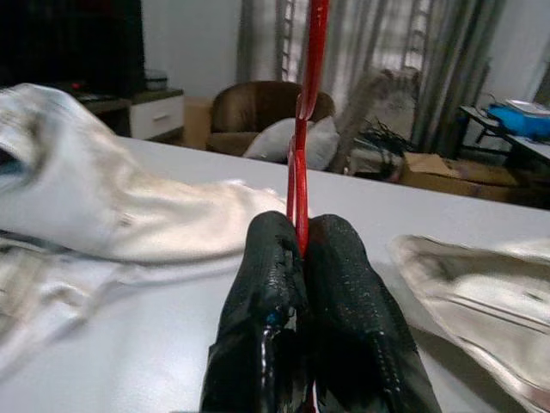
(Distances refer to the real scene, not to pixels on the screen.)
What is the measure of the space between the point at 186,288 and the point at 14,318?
0.14m

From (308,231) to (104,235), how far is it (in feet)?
0.91

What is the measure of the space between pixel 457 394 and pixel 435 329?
0.162 ft

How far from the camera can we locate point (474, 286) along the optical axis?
308mm

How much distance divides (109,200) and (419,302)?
0.964ft

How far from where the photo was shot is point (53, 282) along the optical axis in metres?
0.29

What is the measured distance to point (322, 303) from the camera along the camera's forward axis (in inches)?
2.51

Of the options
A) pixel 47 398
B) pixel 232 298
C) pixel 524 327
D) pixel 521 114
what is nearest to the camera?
pixel 232 298

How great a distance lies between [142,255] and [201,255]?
0.06 meters

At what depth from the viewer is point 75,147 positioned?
305 millimetres

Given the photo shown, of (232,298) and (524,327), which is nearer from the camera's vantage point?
(232,298)

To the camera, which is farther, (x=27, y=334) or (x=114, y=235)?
(x=114, y=235)

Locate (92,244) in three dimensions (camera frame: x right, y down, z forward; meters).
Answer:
(-0.161, 0.038, 0.310)

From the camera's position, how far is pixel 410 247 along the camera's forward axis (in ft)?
1.19

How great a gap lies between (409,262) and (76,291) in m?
0.31

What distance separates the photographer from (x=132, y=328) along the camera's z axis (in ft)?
0.96

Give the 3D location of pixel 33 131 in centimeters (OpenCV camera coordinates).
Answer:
(-21.1, -6.4, 30.6)

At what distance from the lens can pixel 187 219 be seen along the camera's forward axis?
38.0 centimetres

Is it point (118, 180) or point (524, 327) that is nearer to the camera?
point (524, 327)

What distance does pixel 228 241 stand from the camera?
0.38 meters

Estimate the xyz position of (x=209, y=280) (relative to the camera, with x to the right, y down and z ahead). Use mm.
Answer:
(-66, 81, 362)

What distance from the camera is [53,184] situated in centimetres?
28.8

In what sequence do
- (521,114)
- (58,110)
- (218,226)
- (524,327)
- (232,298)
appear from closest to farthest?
(232,298) → (524,327) → (58,110) → (218,226) → (521,114)
